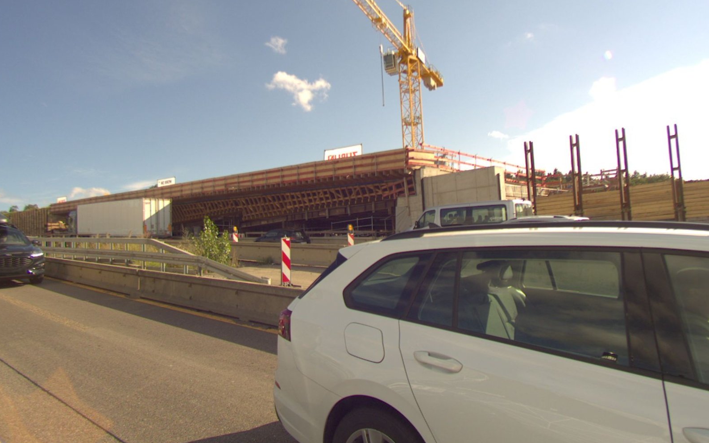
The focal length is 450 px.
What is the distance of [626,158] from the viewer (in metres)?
20.8

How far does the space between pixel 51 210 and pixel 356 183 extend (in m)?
56.0

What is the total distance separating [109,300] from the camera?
9.49 meters

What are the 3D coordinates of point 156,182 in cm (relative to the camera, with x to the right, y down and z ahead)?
(-2075, -400, 4635)

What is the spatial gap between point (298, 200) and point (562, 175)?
22297 mm

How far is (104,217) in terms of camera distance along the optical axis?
4061 cm

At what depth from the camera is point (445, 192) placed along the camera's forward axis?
27011 mm

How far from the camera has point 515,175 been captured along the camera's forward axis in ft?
120

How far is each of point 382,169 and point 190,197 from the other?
21972 millimetres

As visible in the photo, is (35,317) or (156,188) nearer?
(35,317)

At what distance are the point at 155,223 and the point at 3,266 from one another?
25.6 metres

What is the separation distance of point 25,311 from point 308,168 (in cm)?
2509

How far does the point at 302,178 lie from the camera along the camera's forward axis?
3305cm

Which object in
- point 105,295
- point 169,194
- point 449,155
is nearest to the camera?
point 105,295

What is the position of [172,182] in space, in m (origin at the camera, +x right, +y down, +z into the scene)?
(-18.34, -3.80, 44.42)

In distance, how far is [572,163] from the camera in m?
22.0

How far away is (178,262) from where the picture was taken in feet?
43.7

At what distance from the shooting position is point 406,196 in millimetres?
28363

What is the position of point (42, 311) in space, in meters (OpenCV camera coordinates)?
(-5.90, 1.64, 8.28)

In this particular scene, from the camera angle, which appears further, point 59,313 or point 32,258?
point 32,258

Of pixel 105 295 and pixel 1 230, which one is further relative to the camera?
pixel 1 230

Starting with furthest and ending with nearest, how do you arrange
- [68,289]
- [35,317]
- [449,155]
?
[449,155] → [68,289] → [35,317]

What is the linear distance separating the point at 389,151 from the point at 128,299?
20397 millimetres
